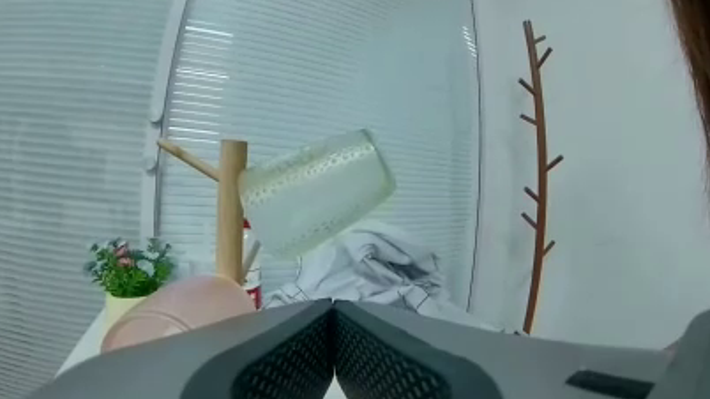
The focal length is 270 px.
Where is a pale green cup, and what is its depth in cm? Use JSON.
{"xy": [315, 188], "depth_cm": 17.0}
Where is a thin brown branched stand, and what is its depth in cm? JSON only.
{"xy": [543, 170], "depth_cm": 81.3}
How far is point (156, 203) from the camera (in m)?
0.524
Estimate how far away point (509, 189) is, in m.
1.049
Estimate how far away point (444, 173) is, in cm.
89.4
